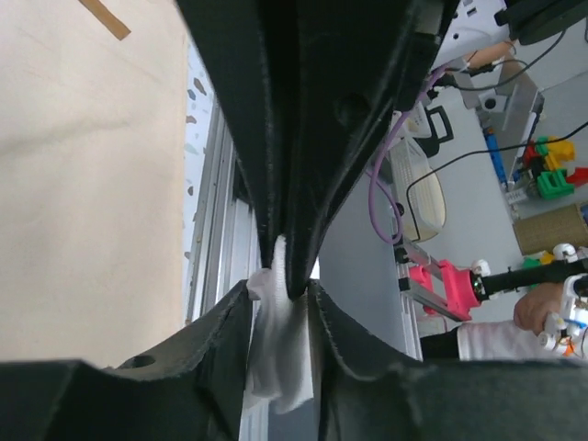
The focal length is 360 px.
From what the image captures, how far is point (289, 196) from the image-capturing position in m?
0.111

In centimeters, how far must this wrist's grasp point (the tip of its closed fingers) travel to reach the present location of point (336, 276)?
47.9

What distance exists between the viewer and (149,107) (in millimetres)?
401

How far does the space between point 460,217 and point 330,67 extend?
106.36 inches

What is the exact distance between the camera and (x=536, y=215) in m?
2.316

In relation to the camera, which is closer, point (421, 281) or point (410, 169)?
point (421, 281)

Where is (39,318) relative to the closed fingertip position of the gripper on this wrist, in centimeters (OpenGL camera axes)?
(-18.2, -4.5, -11.1)

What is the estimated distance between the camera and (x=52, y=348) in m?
0.260

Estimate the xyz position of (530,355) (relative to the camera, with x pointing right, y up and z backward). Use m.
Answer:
(0.521, -0.297, -0.800)

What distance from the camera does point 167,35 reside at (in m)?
0.461

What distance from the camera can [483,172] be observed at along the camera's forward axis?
2556 millimetres

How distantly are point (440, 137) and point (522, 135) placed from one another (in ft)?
4.645

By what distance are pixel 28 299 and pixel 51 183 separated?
0.096 meters

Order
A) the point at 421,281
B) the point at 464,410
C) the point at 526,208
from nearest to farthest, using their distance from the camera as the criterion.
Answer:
1. the point at 464,410
2. the point at 421,281
3. the point at 526,208

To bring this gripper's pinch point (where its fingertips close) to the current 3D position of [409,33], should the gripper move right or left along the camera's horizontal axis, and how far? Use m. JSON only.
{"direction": "right", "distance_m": 0.030}

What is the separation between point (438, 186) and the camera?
155.1cm

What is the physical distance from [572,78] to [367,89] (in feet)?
10.378

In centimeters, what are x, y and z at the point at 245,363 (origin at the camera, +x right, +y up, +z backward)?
(-1.8, -4.7, -12.1)

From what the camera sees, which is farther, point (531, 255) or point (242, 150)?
point (531, 255)

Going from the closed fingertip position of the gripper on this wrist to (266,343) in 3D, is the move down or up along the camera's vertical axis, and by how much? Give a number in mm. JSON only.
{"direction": "down", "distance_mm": 18}

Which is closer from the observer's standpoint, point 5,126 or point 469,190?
point 5,126

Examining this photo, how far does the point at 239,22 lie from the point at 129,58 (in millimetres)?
398

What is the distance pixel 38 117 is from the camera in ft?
0.988

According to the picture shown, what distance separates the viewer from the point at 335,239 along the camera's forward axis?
0.658 m

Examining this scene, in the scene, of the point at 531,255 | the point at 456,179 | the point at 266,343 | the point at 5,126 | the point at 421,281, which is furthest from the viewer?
the point at 456,179

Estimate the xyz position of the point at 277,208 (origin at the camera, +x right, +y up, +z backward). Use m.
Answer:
(-0.007, 0.005, -0.113)

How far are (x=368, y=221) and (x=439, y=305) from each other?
1.065ft
